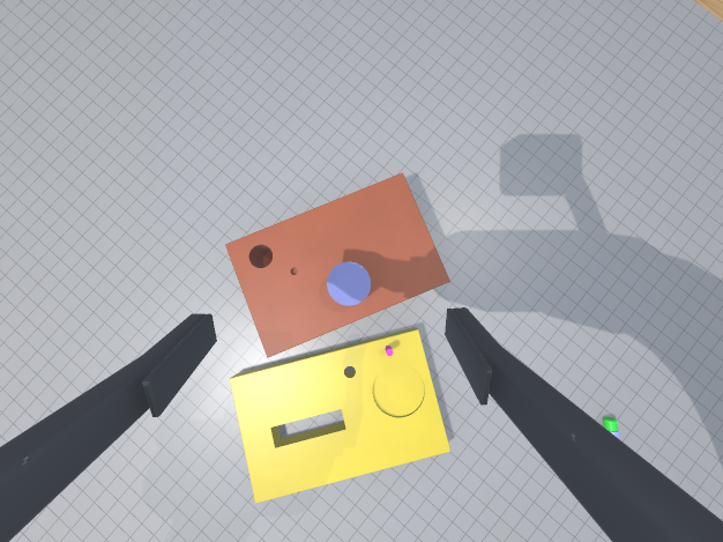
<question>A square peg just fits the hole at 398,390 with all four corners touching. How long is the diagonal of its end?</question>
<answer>~4.4 cm</answer>
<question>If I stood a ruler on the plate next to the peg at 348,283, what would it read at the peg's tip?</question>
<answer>~3.3 cm</answer>
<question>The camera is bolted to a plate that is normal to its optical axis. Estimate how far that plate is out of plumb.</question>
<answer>~86 degrees</answer>
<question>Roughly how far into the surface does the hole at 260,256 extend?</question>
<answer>~3.1 cm</answer>
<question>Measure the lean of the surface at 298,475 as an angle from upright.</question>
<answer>~90 degrees</answer>
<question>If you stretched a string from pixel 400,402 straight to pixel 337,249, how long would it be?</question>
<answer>~13.8 cm</answer>
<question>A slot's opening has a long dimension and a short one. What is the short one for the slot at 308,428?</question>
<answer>~1.7 cm</answer>
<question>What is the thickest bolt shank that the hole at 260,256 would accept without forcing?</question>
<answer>~1.9 cm</answer>
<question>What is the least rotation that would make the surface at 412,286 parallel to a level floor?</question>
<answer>~0 degrees</answer>
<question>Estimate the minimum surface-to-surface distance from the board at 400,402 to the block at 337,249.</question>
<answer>~1.1 cm</answer>
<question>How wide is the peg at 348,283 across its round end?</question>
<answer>~2.9 cm</answer>
